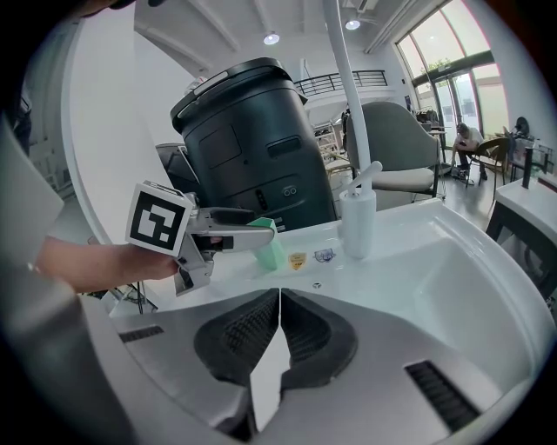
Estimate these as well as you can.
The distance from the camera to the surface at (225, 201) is 0.53 m.
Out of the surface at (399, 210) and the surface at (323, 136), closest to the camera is the surface at (399, 210).
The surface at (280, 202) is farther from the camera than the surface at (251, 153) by 0.08 m.
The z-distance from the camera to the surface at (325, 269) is 0.22 m.
